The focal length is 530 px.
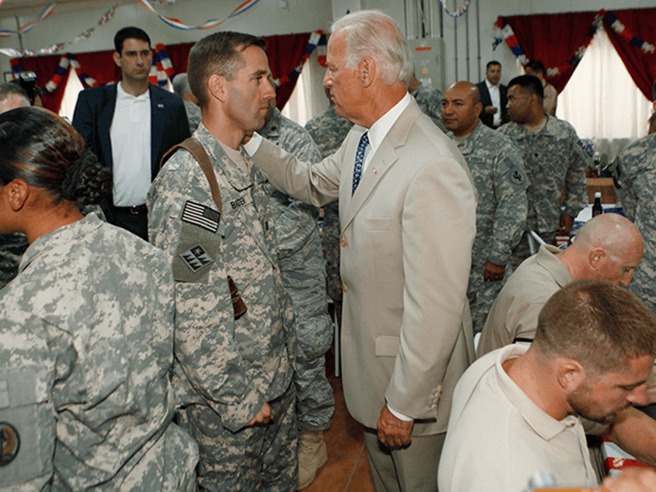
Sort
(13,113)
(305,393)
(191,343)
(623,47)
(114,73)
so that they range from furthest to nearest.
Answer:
1. (114,73)
2. (623,47)
3. (305,393)
4. (191,343)
5. (13,113)

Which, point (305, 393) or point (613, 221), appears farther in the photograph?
point (305, 393)

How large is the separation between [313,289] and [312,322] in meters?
0.17

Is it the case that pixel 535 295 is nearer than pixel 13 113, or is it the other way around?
pixel 13 113

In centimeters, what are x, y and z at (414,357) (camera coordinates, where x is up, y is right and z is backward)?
(-29, 23, -138)

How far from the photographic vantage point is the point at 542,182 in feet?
12.4

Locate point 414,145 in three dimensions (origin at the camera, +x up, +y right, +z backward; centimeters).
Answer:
(28, 24, -144)

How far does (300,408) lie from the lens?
2572 mm

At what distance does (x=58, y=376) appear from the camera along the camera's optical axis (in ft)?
3.16

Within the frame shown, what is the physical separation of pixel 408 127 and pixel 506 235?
174cm

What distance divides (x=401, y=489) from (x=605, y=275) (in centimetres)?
95

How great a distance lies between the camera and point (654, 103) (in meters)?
2.81

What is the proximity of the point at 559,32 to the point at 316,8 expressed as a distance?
3.79 metres

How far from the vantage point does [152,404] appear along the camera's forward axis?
118 centimetres

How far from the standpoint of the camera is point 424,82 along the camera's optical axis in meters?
6.62

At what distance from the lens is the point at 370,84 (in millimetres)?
1485

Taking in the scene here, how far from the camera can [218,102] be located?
1624 mm

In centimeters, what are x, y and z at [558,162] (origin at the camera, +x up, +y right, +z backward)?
(60, 164, -375)

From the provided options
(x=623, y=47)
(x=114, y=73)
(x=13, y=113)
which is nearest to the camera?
(x=13, y=113)

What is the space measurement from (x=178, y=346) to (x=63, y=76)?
1009cm

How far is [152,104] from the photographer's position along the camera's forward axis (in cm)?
278

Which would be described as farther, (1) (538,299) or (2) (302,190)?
(2) (302,190)

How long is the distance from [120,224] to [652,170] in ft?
8.93
